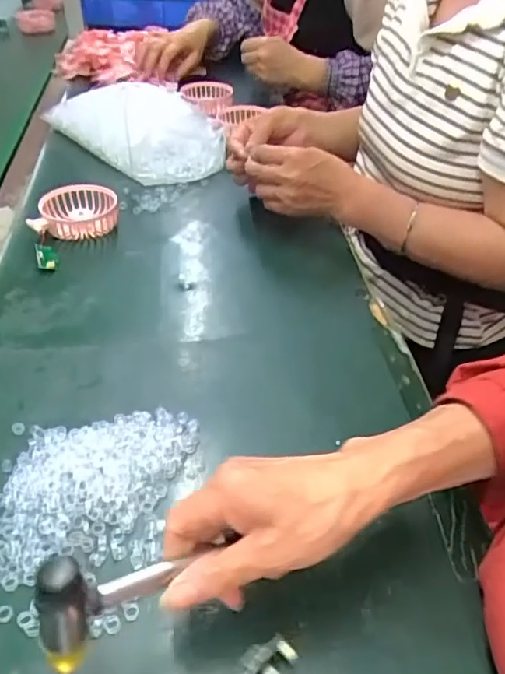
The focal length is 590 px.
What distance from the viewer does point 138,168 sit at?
80.5 centimetres

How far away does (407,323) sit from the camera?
74.9 cm

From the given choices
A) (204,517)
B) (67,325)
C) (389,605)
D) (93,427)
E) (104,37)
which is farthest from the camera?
(104,37)

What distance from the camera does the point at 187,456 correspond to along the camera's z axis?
452mm

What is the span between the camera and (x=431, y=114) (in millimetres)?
635

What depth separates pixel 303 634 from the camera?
350mm

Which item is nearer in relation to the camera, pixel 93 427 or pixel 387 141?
pixel 93 427

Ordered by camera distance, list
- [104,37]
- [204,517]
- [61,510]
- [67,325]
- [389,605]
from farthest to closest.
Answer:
[104,37] > [67,325] > [61,510] > [389,605] > [204,517]

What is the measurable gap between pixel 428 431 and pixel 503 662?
0.13 metres

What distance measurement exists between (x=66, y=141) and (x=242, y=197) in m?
0.30

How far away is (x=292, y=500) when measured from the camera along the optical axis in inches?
12.15

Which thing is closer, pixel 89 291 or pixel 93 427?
pixel 93 427

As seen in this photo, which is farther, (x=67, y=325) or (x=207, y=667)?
(x=67, y=325)

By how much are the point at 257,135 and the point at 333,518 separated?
54.5 cm

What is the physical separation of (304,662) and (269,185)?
0.48 meters

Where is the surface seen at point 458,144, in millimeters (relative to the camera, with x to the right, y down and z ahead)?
(218, -203, 618)

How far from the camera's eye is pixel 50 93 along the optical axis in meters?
1.19

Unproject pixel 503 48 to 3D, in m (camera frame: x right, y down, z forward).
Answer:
(0.239, -0.274, 0.557)

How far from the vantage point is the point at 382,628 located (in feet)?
1.16

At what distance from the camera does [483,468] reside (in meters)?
0.37

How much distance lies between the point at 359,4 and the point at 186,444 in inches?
36.71

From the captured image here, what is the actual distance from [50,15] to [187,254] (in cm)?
110.1

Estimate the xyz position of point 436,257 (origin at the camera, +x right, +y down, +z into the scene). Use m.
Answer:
(0.200, -0.087, 0.636)
